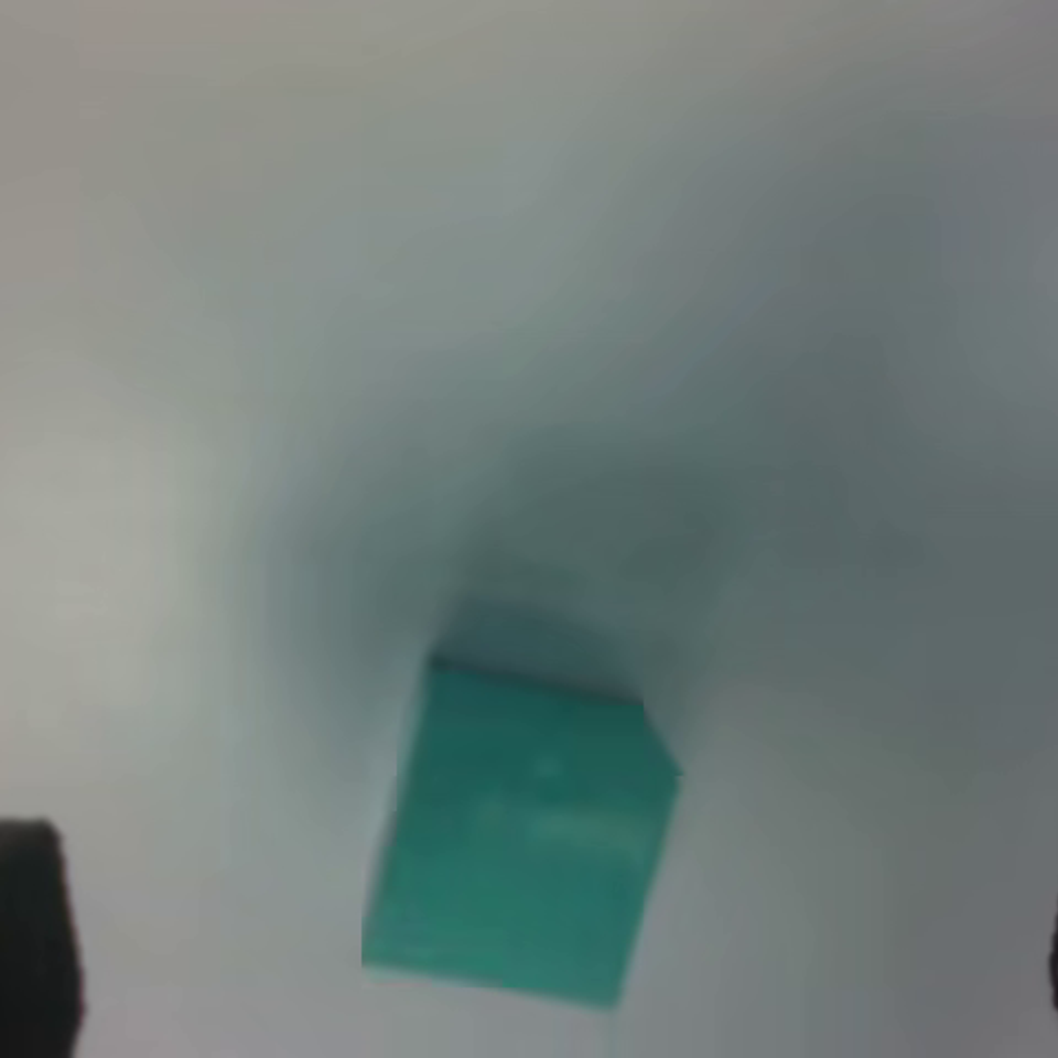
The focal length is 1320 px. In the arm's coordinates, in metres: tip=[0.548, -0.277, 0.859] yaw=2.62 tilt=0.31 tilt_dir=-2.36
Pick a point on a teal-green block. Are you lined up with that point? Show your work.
Teal-green block: at (525, 847)
Spot straight below the gripper: (466, 645)
Gap right in the image ≈ 0.007 m
Gap up in the image ≈ -0.025 m
Image right, in the arm's axes = (cos(yaw), sin(yaw)) = (cos(2.62), sin(2.62)) = (-0.867, 0.498)
Image up, in the arm's axes = (-sin(yaw), cos(yaw)) = (-0.498, -0.867)
Move = gap right × image right + gap up × image up = 0.007 × (-0.867, 0.498) + (-0.025) × (-0.498, -0.867) = (0.006, 0.025) m
Target = tip + move = (0.548, -0.277) + (0.006, 0.025) = (0.554, -0.252) m
Length of the move = √(0.006² + 0.025²) = 0.026 m
Lined up (within 0.02 m)? 0.026 ≥ 0.02, so no
